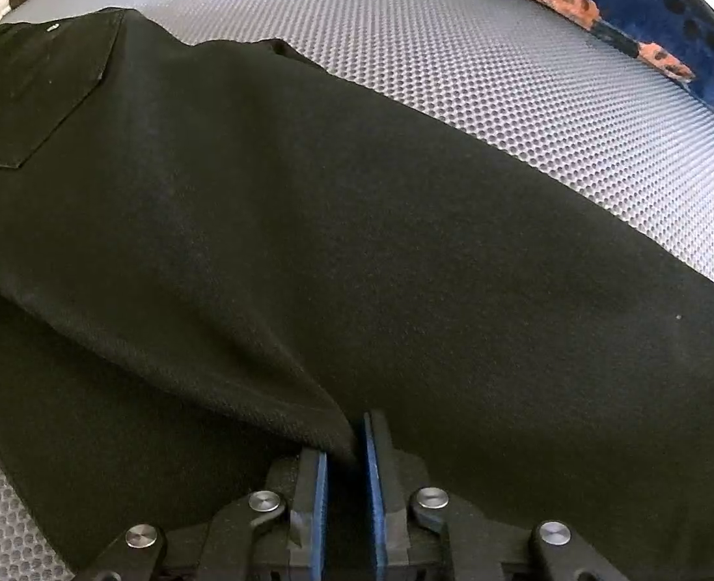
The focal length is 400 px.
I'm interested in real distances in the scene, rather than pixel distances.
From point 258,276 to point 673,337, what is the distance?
0.176 metres

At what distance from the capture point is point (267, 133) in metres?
0.166

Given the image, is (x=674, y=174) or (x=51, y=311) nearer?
(x=51, y=311)

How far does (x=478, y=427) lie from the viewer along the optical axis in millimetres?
119

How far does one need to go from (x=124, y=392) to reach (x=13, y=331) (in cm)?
6.5

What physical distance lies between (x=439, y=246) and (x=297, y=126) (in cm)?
8.4

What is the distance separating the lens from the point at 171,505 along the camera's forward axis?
10.0 centimetres

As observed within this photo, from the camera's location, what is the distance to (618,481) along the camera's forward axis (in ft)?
0.369

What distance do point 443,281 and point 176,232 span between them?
101mm

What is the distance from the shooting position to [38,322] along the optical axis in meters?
0.121

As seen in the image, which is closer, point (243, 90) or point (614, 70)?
point (243, 90)

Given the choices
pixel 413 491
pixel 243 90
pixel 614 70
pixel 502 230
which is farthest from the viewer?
pixel 614 70

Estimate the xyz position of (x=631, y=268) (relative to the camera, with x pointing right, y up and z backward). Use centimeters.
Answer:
(12.2, 1.2, -14.8)

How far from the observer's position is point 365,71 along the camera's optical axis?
208 millimetres

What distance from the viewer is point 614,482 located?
11.2cm

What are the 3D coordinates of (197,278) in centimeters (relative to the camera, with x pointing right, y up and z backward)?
(-5.6, 0.5, -13.3)

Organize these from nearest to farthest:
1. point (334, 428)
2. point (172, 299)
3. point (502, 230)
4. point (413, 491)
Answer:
point (413, 491)
point (334, 428)
point (172, 299)
point (502, 230)

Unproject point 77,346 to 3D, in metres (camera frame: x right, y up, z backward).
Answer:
(-0.102, -0.019, -0.119)

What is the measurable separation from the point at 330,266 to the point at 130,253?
0.257 ft

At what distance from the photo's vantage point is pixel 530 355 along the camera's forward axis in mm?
129

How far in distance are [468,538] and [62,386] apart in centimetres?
13.7

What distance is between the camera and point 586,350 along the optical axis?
0.431ft

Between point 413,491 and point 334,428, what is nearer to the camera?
point 413,491
